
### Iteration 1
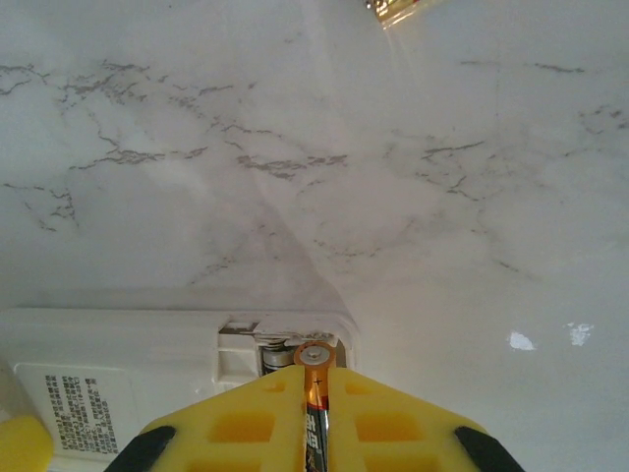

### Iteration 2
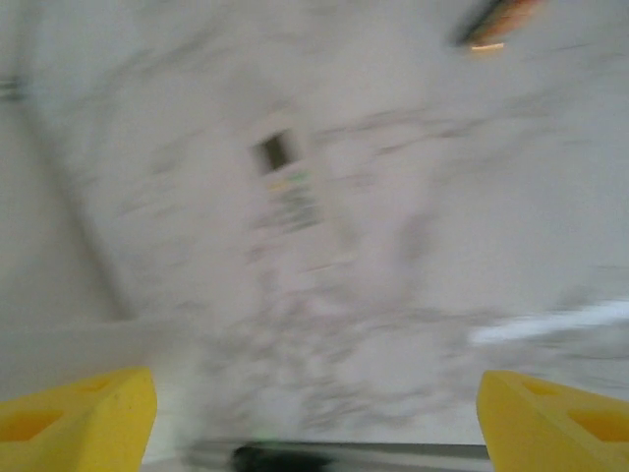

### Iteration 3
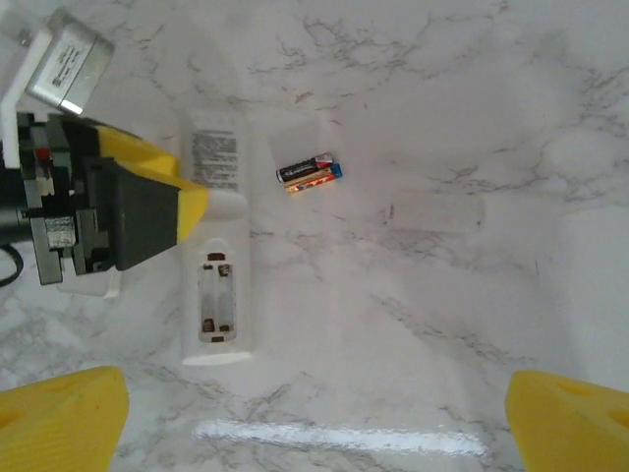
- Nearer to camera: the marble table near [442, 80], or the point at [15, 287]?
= marble table near [442, 80]
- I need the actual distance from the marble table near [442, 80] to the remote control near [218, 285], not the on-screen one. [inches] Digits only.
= 8.4
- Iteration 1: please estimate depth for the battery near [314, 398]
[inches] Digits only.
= 3.5
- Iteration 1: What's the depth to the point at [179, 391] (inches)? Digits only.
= 4.1
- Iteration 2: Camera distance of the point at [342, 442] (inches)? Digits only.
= 15.5
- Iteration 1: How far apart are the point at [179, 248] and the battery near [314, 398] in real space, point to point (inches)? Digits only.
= 2.3
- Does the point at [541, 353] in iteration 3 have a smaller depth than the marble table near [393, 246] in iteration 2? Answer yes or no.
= yes
